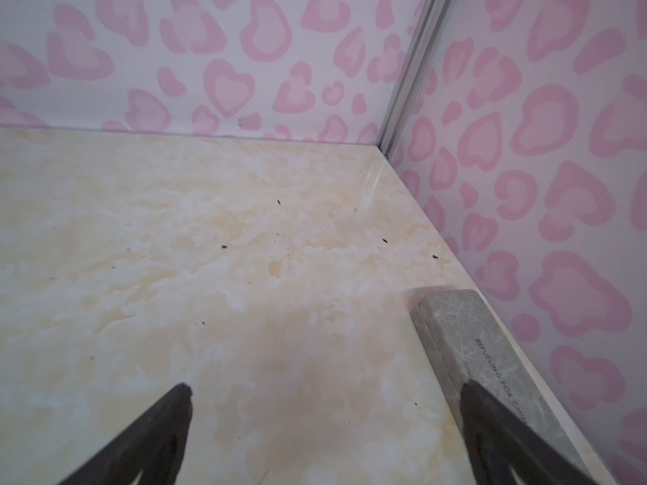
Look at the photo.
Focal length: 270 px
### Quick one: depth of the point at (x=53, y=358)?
7.6 inches.

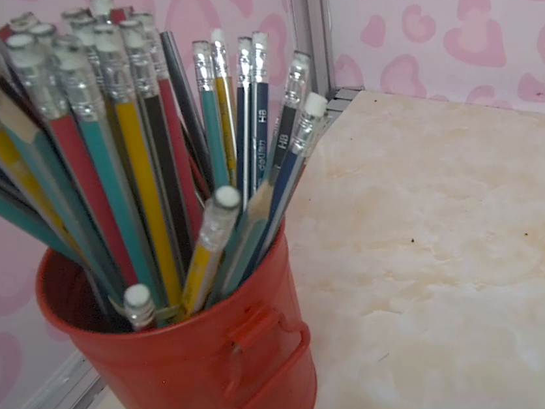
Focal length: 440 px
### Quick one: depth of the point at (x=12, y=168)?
5.5 inches.

